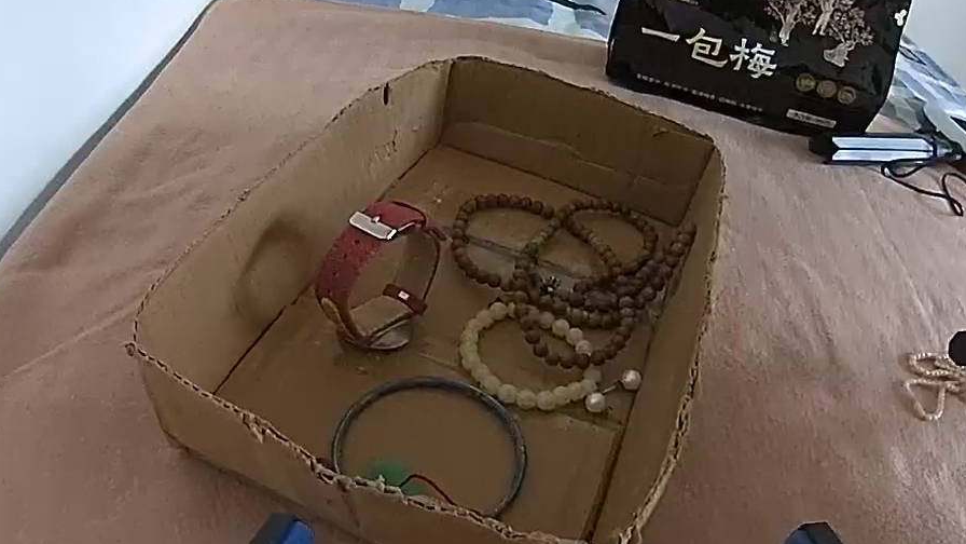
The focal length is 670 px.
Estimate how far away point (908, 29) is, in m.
1.50
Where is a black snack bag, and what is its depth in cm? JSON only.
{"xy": [728, 19], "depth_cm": 46.3}
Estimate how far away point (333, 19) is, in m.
0.49
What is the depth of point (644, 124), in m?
0.35
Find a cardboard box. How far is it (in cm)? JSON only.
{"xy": [248, 375], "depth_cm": 24.9}
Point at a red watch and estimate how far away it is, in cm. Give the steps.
Position in the image: (368, 326)
Edge pixels: (345, 343), (413, 206)
Size in pixels = √((413 − 345)² + (343 − 206)²) = 153 px
True size ≈ 5.9 cm
Distance = focal length × true size / size in pixels = 670 × 5.9 / 153 = 25.8 cm
